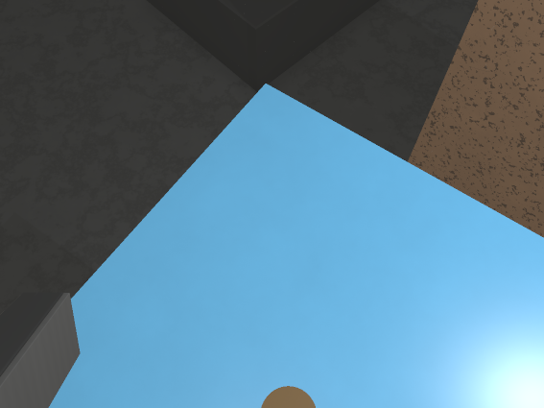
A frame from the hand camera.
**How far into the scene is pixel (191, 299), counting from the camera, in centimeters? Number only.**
42.0

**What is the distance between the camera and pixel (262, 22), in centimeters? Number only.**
132.0

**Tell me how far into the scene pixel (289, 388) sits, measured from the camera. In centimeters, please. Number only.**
31.4

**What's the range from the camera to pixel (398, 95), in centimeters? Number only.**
152.9

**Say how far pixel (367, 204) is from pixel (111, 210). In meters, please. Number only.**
1.013

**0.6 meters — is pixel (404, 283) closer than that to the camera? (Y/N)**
Y

